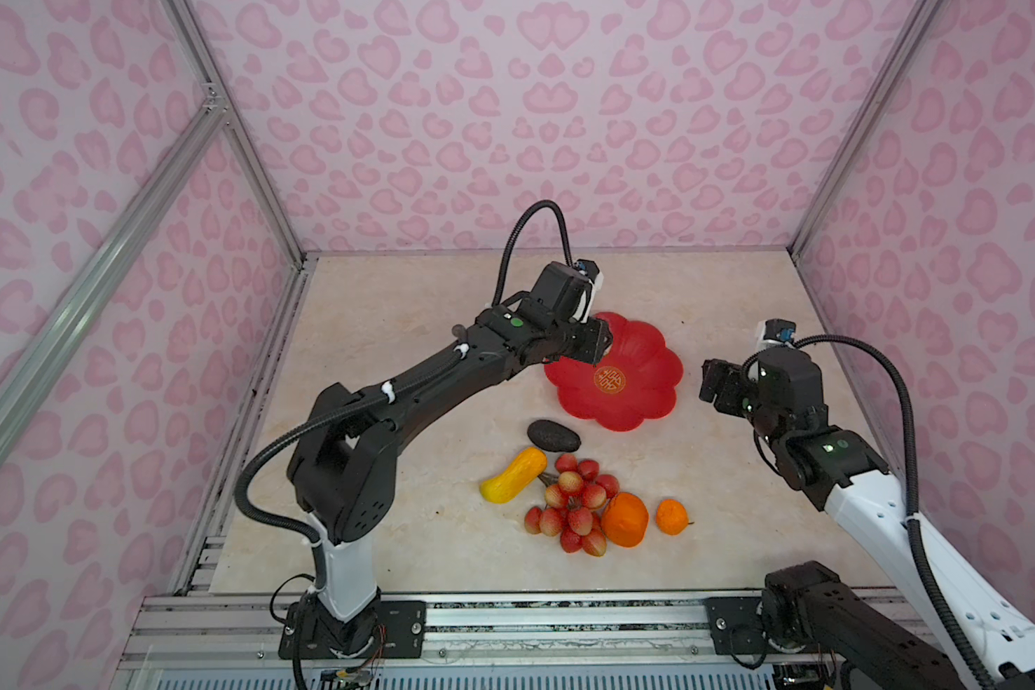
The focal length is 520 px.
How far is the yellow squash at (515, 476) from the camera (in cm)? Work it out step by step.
Real span ≈ 12.4 cm
Endpoints: (484, 499), (546, 452)
Span in pixels = sqrt((546 - 484)^2 + (499 - 452)^2) = 78 px
Distance = focal length * real span / span in pixels = 520 * 12.4 / 78 = 82.7 cm
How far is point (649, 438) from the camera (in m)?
0.937
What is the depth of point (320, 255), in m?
1.250
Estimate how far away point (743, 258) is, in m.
1.222
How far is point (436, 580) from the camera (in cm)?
79.8
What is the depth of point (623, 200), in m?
1.167
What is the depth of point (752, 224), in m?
1.219
